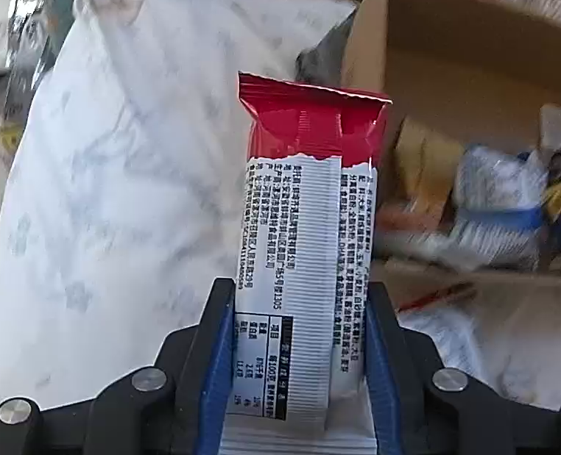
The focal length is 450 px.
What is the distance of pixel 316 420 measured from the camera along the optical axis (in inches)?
4.06

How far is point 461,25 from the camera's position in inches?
11.34

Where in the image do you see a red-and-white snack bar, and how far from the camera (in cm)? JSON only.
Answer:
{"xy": [305, 253], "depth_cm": 10.9}

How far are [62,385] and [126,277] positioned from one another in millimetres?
86

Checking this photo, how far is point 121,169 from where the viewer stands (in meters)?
0.331

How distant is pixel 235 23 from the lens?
0.436 metres

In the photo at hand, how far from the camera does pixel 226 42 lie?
1.381ft

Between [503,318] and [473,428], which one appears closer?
[473,428]

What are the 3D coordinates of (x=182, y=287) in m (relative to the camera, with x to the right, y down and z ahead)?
(-0.065, 0.040, 0.294)

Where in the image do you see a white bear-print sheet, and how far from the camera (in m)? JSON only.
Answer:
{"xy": [116, 179], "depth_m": 0.327}

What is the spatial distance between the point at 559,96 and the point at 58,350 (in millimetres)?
467

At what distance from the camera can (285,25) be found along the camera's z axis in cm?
44.9

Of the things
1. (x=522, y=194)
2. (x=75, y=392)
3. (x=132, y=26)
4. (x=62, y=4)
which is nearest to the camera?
(x=75, y=392)

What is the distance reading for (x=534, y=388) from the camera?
293 millimetres

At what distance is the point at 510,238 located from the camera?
29.7cm

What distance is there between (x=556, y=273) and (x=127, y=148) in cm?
36.2

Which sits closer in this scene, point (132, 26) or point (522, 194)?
point (522, 194)

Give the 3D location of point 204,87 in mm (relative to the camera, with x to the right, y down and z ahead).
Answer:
(-69, -124, 387)

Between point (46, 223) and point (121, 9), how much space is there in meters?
0.258
